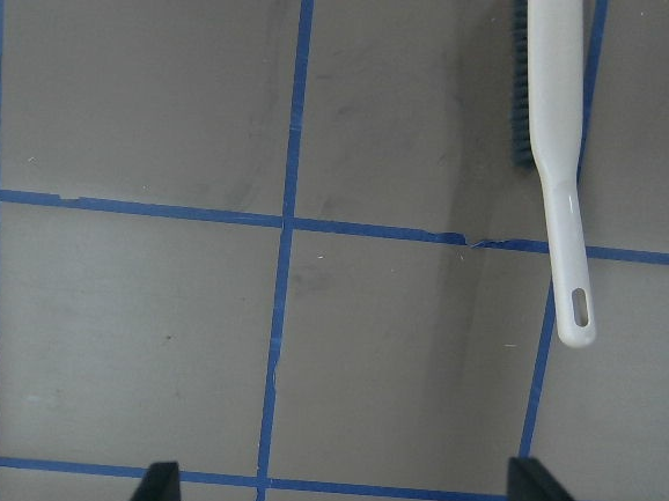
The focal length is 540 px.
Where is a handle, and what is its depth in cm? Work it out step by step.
Location: (572, 289)
Edges: (561, 182), (578, 346)
Span in pixels = √((578 − 561)² + (346 − 182)²) = 165 px
Real span ≈ 12.0 cm
Depth = focal length × real span / span in pixels = 540 × 12.0 / 165 = 39.3 cm
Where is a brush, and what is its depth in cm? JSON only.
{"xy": [546, 26], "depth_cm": 38.3}
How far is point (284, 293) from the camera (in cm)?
46.5
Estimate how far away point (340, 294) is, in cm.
46.6
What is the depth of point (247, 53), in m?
0.431
